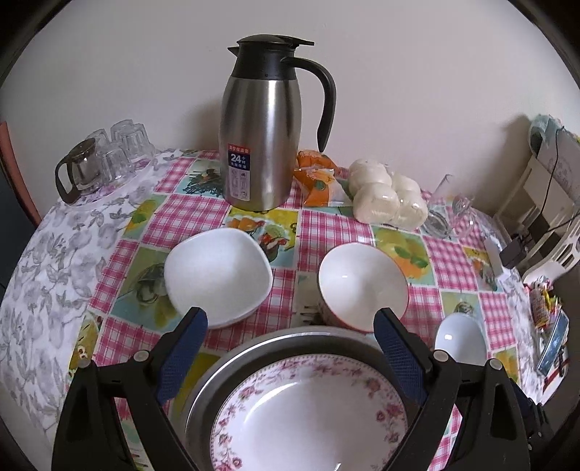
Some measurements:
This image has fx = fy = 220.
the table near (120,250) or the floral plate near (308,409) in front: the floral plate
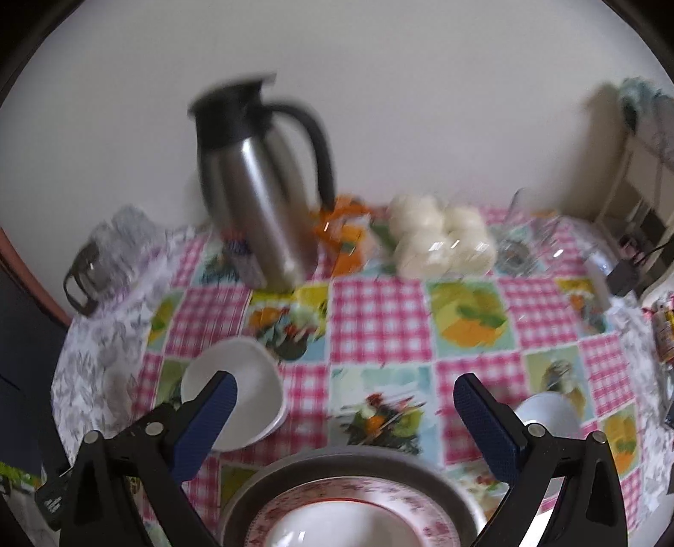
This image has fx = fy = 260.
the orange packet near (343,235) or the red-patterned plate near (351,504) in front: the red-patterned plate
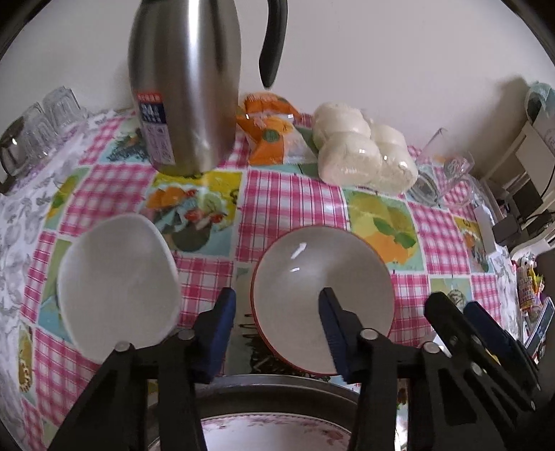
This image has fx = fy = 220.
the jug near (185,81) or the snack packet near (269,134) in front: the jug
